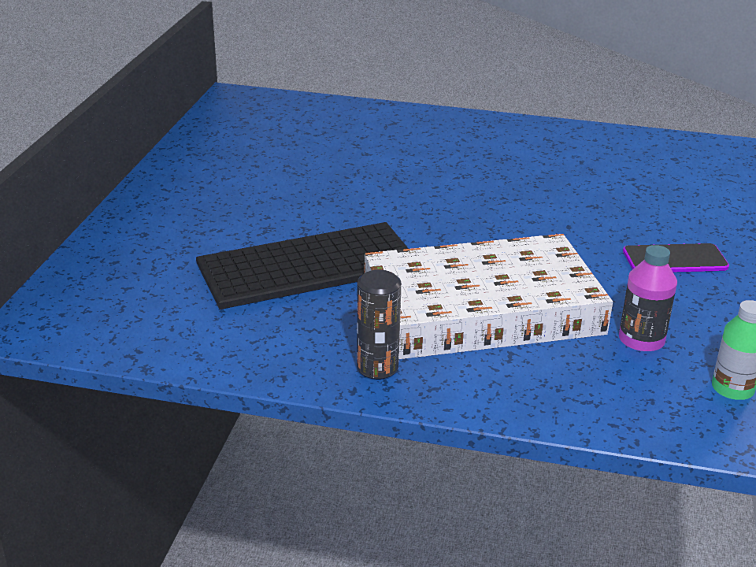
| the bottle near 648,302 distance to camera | 1.3 metres |
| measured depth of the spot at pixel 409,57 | 4.7 metres |
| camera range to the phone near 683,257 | 1.6 metres |
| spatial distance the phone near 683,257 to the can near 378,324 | 0.6 metres |
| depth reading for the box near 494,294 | 1.4 metres |
